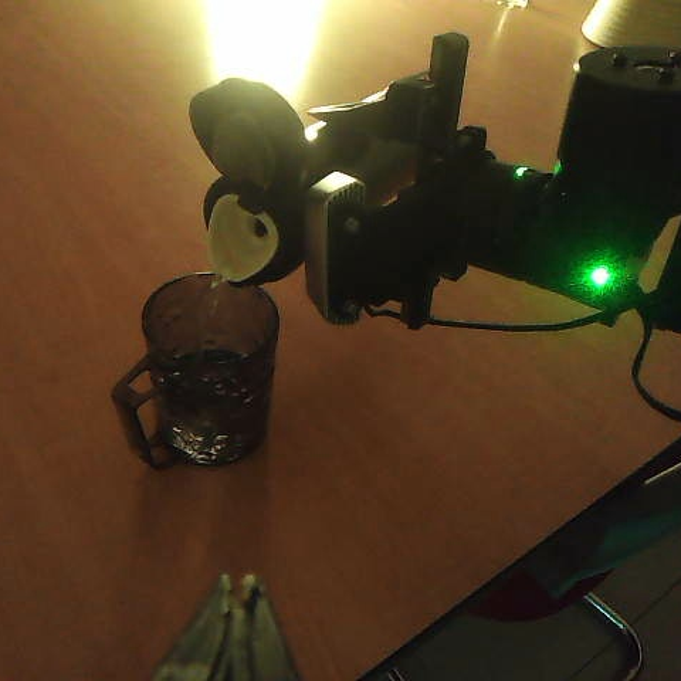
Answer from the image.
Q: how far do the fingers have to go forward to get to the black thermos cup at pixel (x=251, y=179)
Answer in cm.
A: 24.3 cm.
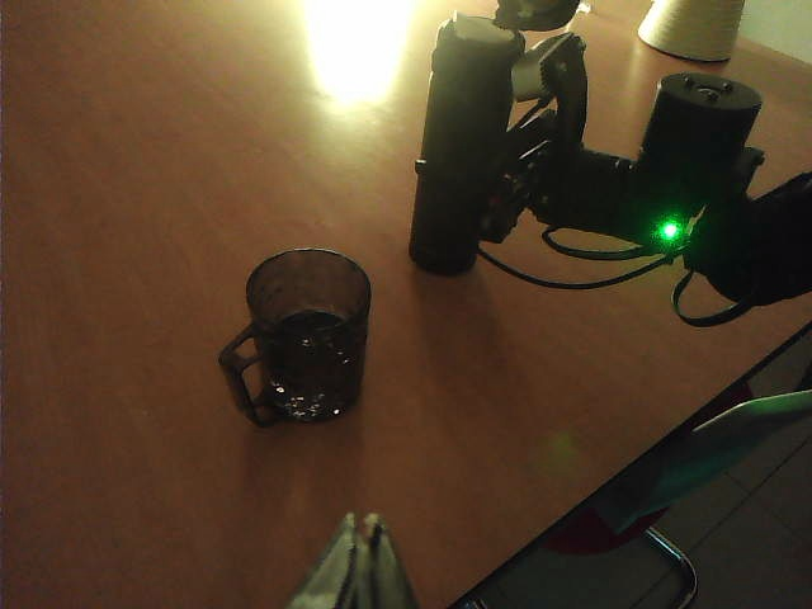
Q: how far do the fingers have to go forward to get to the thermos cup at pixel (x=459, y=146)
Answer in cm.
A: 37.1 cm.
